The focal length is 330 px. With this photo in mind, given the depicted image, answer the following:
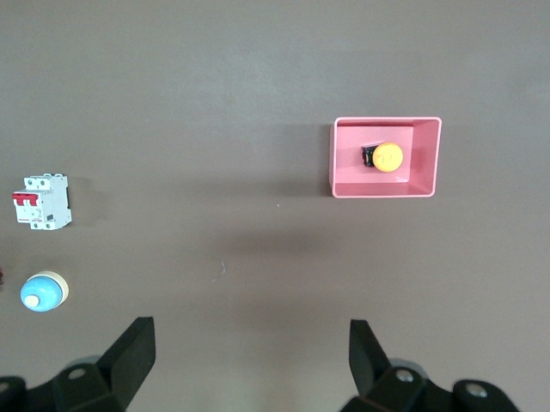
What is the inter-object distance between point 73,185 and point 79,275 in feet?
0.504

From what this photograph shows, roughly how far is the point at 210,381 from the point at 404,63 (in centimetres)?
63.0

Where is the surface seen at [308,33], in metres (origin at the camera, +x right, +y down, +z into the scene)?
(0.044, -0.251, 0.476)

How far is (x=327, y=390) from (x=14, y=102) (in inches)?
27.79

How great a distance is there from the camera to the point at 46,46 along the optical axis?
470 mm

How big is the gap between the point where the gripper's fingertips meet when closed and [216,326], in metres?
0.454

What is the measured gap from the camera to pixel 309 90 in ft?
1.621

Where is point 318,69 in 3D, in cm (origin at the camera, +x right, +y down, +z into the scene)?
(6.1, -20.2, 48.7)

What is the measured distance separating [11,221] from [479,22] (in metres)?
0.777

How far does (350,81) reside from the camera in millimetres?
493

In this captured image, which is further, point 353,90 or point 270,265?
point 270,265

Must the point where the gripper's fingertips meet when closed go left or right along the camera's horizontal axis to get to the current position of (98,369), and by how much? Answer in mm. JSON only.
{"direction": "left", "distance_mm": 50}

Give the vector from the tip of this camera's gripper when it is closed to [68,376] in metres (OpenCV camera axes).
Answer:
(-0.055, -0.007, -0.061)

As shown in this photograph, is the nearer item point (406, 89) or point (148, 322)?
point (148, 322)

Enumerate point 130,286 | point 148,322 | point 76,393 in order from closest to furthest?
point 76,393 < point 148,322 < point 130,286

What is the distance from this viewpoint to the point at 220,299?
1.870 ft

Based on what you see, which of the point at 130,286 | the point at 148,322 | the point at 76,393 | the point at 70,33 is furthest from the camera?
the point at 130,286

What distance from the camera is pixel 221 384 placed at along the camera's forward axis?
0.611 m

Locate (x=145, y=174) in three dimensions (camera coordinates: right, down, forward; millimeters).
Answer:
(-205, -51, 516)

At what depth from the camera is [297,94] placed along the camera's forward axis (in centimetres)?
49.5

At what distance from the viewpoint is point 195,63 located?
1.578 ft

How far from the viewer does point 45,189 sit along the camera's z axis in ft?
1.560

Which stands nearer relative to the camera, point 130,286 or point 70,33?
point 70,33

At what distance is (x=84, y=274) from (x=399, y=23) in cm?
63.0

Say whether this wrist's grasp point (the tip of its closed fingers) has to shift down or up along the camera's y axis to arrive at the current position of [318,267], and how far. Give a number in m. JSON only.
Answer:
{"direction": "down", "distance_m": 0.041}

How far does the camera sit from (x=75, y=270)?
55.0 centimetres

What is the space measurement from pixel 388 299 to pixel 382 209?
6.44 inches
